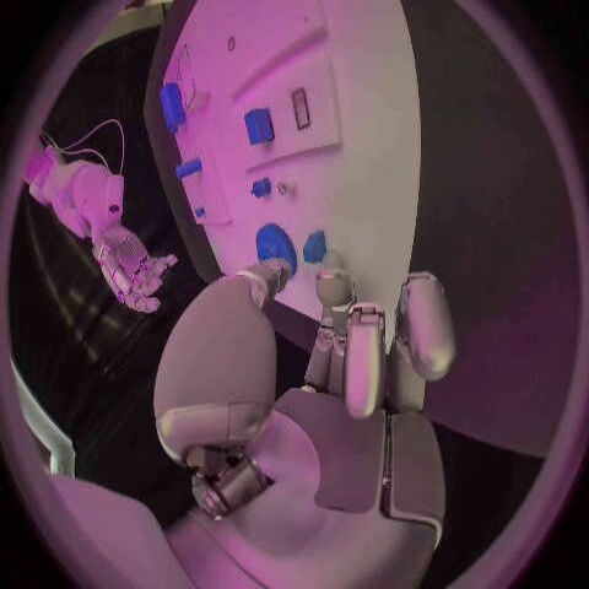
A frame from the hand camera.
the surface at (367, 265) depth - 5 in.
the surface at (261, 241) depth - 7 in.
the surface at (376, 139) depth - 3 in.
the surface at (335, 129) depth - 3 in.
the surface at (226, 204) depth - 8 in.
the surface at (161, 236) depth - 20 in.
